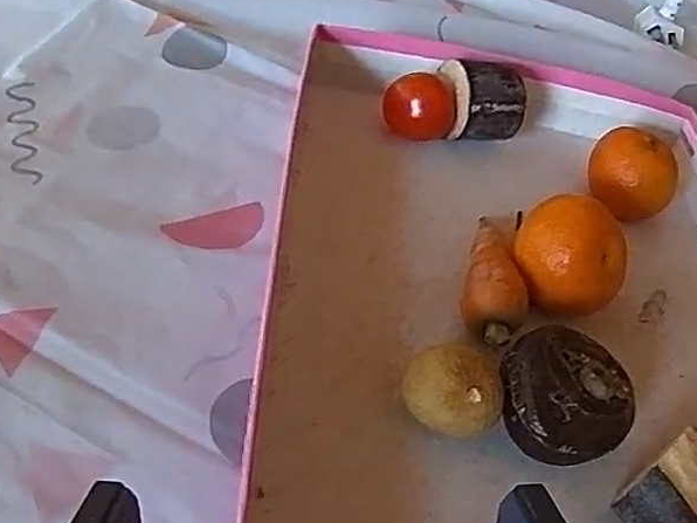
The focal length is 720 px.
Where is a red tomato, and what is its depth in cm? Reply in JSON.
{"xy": [415, 110], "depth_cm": 28.3}
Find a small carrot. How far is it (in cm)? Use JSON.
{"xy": [494, 305], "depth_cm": 22.2}
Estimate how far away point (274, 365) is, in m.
0.217
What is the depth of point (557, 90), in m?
0.312
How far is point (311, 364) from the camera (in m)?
0.219
